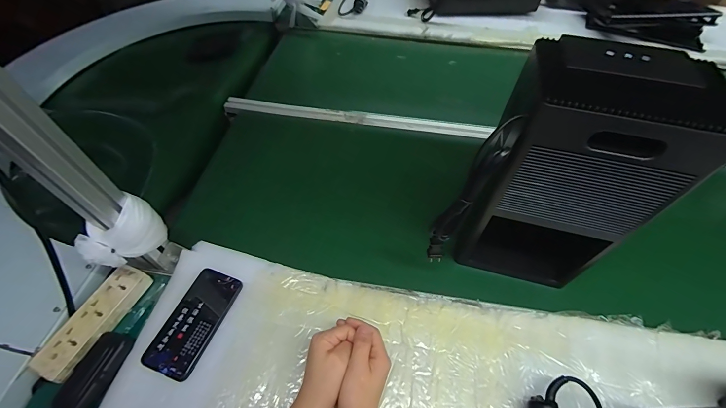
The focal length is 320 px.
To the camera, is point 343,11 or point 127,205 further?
point 343,11

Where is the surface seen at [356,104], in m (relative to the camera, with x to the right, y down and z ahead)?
(-0.020, -0.318, 1.036)

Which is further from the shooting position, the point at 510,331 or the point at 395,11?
the point at 395,11

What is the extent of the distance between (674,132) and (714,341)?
424 mm

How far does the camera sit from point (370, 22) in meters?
1.10

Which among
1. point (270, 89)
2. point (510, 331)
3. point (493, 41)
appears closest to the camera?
point (510, 331)

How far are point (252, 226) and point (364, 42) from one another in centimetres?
70.2

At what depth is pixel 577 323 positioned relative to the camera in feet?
1.68

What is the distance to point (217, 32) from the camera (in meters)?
1.09

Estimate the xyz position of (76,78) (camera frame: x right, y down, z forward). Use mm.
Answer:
(-827, -363, 935)

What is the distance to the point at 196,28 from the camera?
112.1 centimetres

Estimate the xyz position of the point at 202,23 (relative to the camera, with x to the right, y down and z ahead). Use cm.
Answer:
(-56.0, -62.9, 113.2)

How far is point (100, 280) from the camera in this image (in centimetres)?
54.1

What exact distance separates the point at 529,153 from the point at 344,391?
0.35 metres

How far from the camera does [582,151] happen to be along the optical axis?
345 mm

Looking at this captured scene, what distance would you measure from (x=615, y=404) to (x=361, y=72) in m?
0.96

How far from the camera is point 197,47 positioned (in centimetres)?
101.2

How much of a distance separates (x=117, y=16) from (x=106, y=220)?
1052 millimetres

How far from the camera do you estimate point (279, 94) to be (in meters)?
0.96

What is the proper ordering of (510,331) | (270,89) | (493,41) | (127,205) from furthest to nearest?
(493,41) → (270,89) → (510,331) → (127,205)

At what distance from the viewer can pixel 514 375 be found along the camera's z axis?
1.548ft

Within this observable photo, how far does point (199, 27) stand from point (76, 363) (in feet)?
3.55

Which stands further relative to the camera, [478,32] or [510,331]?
[478,32]
